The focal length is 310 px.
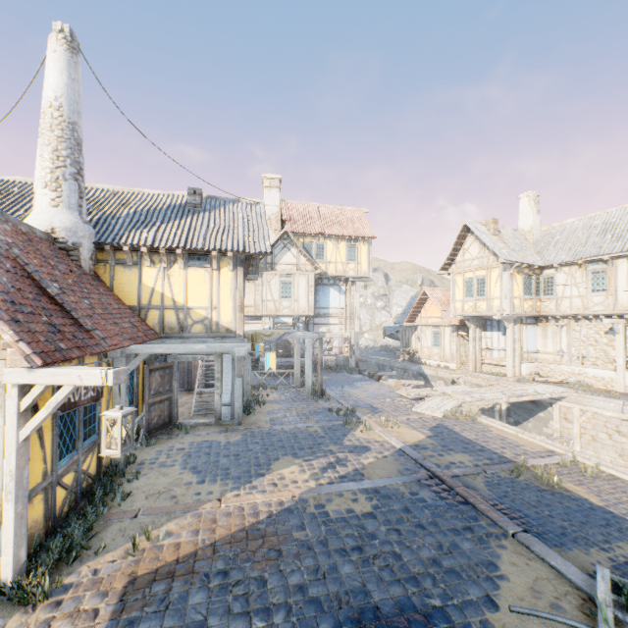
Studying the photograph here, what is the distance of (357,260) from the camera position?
2378 cm

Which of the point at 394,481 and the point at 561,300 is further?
the point at 561,300

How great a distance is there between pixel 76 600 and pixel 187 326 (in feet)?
24.4

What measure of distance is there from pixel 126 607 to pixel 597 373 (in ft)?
72.9

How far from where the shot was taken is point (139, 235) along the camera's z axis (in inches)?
398

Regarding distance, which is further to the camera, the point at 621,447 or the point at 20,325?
the point at 621,447

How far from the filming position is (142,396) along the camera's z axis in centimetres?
988

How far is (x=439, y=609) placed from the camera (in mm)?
3830

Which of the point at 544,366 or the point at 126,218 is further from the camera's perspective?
the point at 544,366

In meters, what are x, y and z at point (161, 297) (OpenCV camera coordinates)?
(-5.03, -0.53, 10.34)

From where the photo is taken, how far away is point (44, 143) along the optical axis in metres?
8.79

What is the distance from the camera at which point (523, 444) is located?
355 inches

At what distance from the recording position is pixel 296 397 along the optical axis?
14555 mm

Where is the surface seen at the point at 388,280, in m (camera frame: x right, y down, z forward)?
(18.42, -8.42, 78.06)

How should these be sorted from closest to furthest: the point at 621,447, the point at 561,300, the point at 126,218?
the point at 126,218, the point at 621,447, the point at 561,300

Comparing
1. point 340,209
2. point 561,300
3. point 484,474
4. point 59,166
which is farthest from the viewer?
point 340,209

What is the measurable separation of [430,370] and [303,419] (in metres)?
15.1

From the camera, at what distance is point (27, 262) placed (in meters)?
5.81

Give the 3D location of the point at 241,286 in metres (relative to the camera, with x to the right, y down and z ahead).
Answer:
(-2.52, -0.98, 10.98)

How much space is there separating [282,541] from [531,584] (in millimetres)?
3517

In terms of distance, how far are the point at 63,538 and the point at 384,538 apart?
5033 millimetres

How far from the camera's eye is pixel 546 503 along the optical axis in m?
6.14

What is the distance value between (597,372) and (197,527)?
21.1m
